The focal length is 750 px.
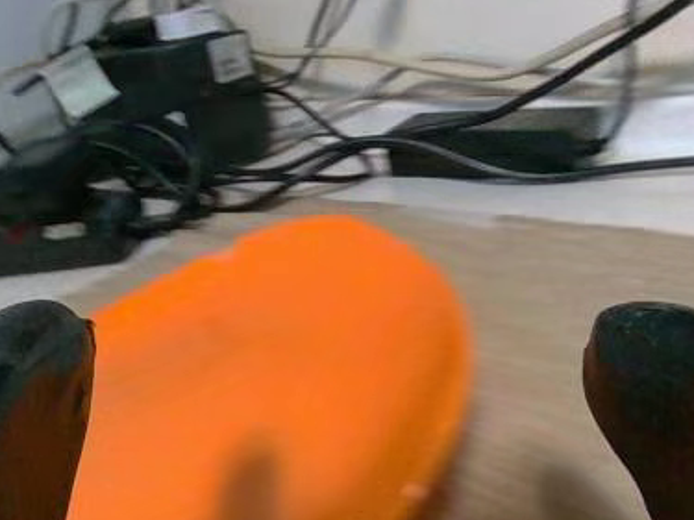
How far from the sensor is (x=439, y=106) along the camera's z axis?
1.800 ft

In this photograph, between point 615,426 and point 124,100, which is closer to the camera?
point 615,426

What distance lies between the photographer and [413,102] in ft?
1.856

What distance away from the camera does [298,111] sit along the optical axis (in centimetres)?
63.6

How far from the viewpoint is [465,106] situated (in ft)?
1.733

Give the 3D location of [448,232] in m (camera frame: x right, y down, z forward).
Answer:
(0.055, -0.015, 0.411)

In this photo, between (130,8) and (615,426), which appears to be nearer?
(615,426)

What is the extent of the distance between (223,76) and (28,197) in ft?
0.680

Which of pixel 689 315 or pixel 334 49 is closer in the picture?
pixel 689 315

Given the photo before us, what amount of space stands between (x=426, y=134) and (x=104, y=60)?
280mm

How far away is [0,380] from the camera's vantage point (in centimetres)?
7.0

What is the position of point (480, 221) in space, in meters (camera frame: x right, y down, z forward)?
(0.073, -0.022, 0.418)

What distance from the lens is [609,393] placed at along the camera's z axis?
96 mm

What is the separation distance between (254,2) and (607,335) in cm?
60.7

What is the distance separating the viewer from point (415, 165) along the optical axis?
1.678 feet

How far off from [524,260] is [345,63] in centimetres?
29.3

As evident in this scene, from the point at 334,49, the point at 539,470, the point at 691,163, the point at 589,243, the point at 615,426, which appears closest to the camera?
the point at 615,426

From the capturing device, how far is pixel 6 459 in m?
0.066

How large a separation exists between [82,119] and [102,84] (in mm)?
34

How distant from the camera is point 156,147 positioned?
0.522 m

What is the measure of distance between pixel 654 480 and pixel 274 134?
0.586 meters

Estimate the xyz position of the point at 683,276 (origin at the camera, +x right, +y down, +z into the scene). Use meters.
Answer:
(0.143, 0.007, 0.325)

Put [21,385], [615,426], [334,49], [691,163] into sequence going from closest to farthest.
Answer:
[21,385] → [615,426] → [691,163] → [334,49]
